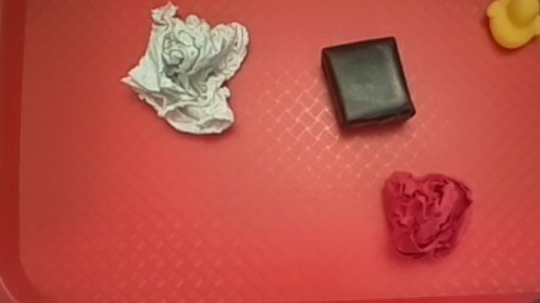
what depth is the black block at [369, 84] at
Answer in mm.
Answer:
267 millimeters.
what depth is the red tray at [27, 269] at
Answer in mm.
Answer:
270 millimeters.
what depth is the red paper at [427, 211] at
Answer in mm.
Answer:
263 millimeters.
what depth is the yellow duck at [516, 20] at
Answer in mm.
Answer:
275 millimeters.
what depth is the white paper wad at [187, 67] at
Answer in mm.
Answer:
264 millimeters.
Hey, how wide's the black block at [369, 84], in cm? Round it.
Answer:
4 centimeters.
